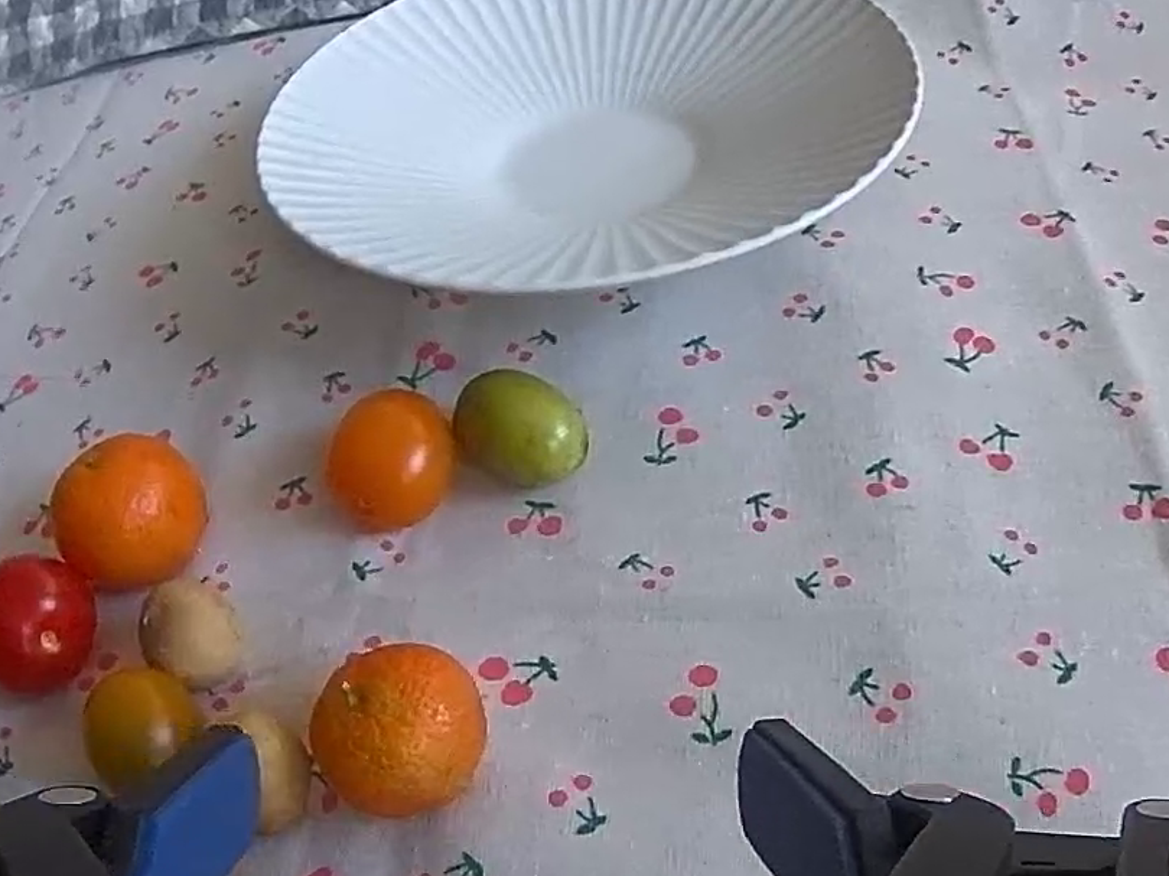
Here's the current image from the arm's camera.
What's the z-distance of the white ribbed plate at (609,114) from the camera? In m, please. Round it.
~0.37 m
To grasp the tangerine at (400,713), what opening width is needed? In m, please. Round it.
~0.04 m
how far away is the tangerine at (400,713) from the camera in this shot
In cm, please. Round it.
~21 cm
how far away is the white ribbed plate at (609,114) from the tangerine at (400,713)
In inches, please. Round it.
~10 in
